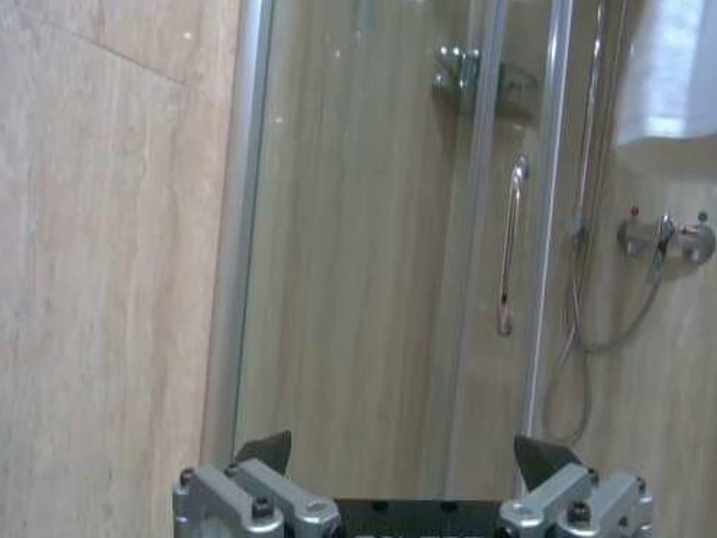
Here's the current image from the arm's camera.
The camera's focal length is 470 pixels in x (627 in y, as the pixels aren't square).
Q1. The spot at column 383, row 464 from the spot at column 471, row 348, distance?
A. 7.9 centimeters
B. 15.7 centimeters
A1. B. 15.7 centimeters

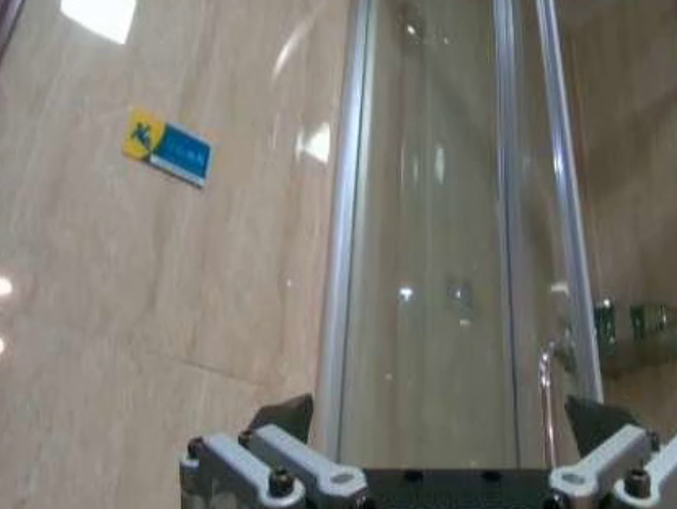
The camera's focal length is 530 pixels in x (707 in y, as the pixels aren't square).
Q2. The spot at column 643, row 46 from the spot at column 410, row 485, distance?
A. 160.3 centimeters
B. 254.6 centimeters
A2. A. 160.3 centimeters

